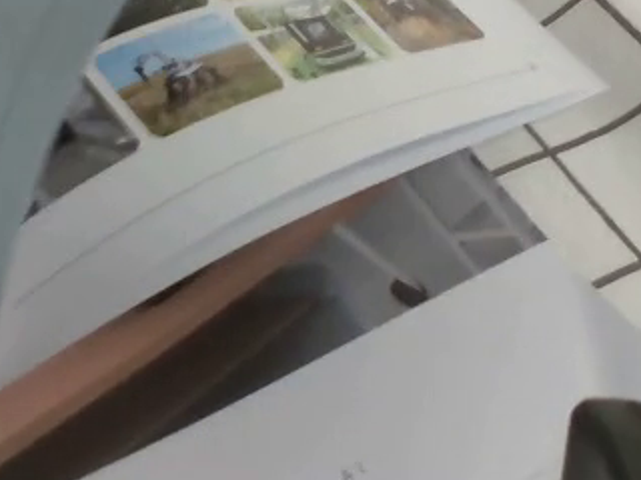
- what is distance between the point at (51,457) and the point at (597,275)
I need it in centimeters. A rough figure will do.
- 16 cm
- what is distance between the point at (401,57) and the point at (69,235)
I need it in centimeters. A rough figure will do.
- 12 cm
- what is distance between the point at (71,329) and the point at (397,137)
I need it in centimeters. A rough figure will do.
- 11 cm
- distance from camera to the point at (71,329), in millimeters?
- 263 mm
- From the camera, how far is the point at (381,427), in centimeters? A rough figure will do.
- 29 cm
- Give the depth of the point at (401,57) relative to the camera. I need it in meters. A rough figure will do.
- 0.35 m
